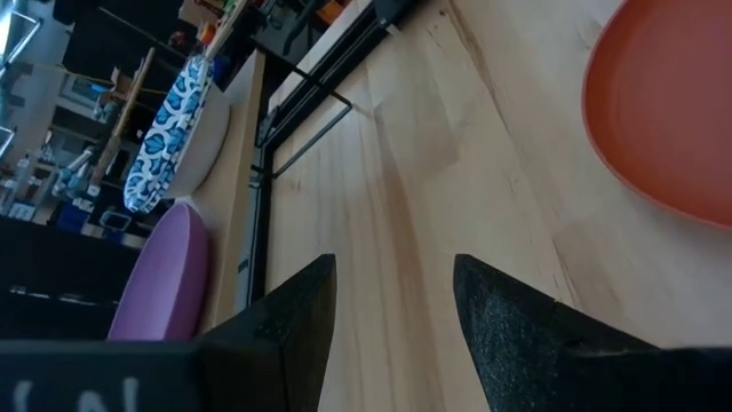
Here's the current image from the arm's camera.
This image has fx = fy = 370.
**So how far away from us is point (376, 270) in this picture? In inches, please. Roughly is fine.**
15

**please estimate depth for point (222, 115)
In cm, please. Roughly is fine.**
39

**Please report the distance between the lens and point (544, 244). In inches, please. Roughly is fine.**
10

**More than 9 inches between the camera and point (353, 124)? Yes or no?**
yes

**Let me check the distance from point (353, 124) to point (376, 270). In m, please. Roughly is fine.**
0.23

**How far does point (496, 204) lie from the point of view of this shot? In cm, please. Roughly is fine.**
30

